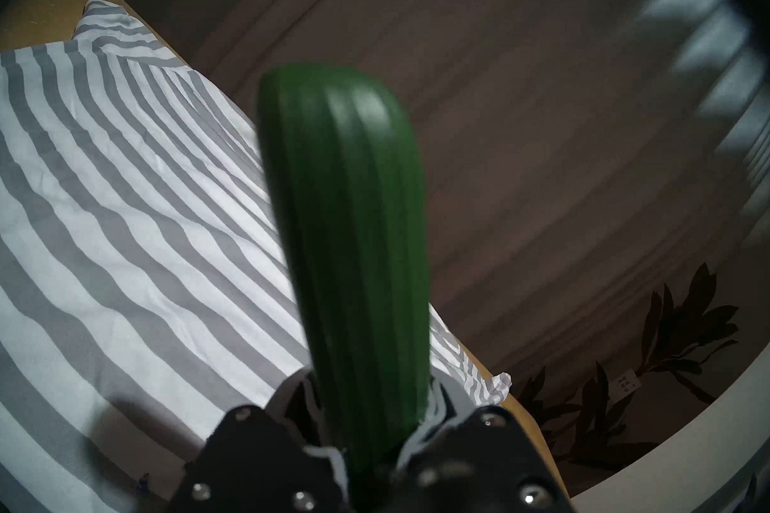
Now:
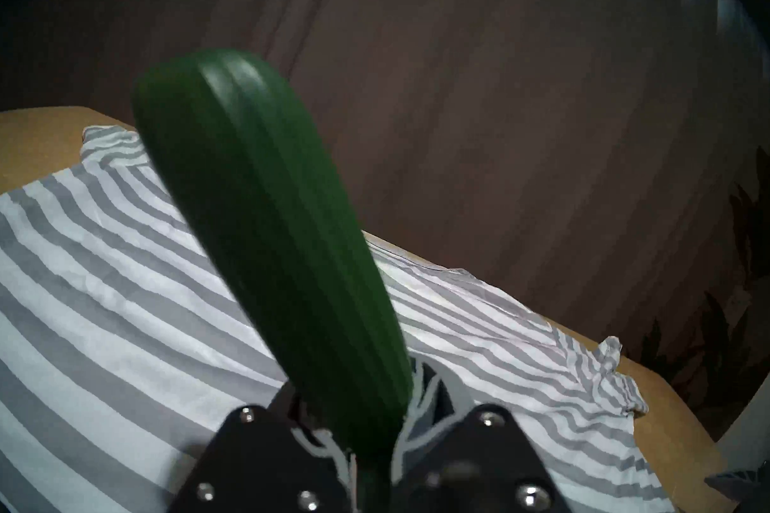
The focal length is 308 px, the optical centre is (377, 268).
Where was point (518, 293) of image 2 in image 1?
[439, 306]
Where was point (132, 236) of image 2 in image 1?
[101, 139]
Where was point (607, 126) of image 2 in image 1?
[571, 190]
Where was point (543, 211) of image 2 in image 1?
[486, 241]
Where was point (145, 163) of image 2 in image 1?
[137, 57]
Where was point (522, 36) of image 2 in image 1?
[535, 79]
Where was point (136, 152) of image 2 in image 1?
[130, 41]
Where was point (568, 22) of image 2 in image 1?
[582, 84]
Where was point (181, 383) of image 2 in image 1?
[122, 323]
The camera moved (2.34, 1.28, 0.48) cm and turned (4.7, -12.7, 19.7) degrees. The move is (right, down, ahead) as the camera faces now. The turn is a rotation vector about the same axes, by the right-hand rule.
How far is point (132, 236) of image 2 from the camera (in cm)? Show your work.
In image 1: (101, 139)
Lens distortion: too large to triangulate
Depth by eye ≈ 20.0 cm
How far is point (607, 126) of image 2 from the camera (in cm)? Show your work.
In image 1: (571, 190)
Lens distortion: too large to triangulate
Depth by eye ≈ 85.7 cm
